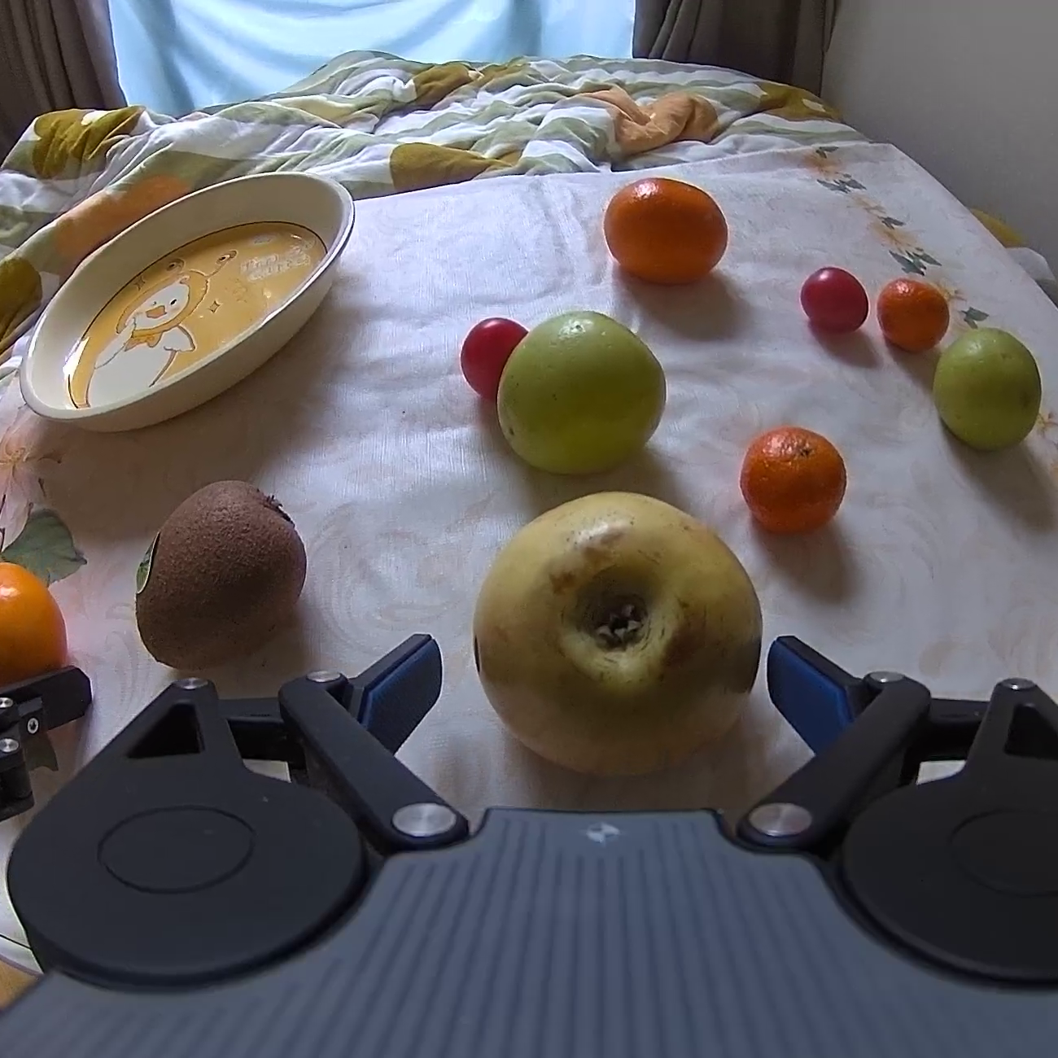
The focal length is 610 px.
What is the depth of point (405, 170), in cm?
62.3
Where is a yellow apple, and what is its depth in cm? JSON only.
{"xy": [617, 618], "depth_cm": 12.4}
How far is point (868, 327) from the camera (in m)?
0.266
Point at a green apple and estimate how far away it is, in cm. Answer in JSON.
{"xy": [581, 395], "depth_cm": 17.8}
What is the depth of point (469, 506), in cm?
19.9
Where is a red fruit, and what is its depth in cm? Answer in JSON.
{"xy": [486, 351], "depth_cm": 20.5}
